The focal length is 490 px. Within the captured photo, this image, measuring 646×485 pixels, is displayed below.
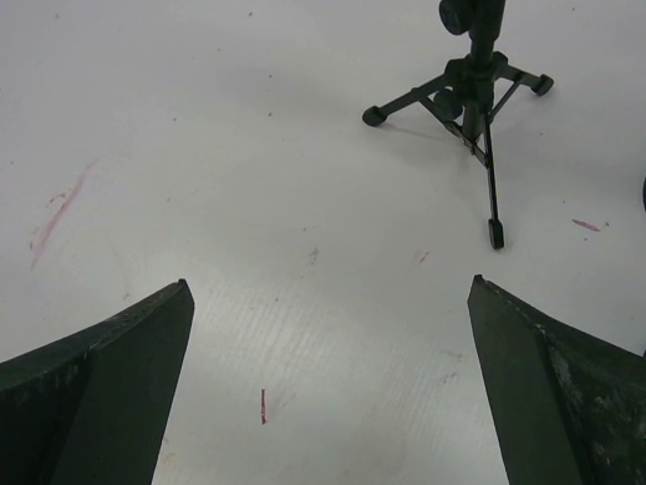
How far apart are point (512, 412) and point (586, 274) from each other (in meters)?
0.27

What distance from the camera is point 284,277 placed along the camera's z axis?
388mm

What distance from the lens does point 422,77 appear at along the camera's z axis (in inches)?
17.09

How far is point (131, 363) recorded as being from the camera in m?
0.11

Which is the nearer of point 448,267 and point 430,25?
point 448,267

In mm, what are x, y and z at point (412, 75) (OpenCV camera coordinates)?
(82, -152, 437)

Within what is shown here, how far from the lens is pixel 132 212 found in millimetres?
438

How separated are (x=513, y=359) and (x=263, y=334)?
281 millimetres

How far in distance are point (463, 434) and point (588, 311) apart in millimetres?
123

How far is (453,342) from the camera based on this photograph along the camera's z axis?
34.4cm

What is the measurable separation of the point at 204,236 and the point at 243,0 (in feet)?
0.88

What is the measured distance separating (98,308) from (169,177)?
126 millimetres

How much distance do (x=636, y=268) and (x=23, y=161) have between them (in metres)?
0.55

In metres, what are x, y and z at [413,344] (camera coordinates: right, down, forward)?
(0.065, 0.073, 0.349)

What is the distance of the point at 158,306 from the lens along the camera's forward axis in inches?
5.02

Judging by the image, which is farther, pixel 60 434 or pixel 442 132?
pixel 442 132

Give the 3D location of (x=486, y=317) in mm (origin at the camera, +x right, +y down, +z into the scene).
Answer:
(44, 20, 131)

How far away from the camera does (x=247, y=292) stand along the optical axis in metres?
0.39

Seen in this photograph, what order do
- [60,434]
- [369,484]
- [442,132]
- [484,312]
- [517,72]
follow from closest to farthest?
[60,434] → [484,312] → [369,484] → [517,72] → [442,132]

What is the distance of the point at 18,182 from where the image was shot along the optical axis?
1.559ft

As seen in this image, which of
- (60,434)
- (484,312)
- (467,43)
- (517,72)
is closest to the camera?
(60,434)

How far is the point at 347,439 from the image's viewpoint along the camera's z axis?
1.098ft

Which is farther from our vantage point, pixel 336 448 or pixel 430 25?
pixel 430 25
